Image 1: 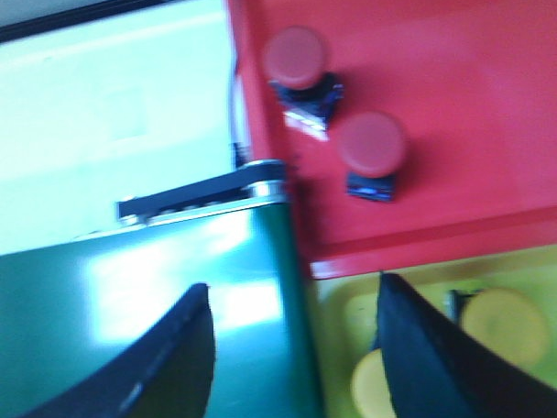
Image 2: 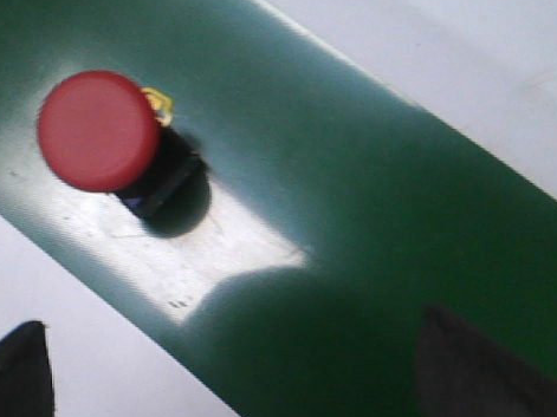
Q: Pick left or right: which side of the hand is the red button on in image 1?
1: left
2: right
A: 2
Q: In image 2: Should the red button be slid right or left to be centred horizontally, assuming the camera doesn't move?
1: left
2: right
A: 2
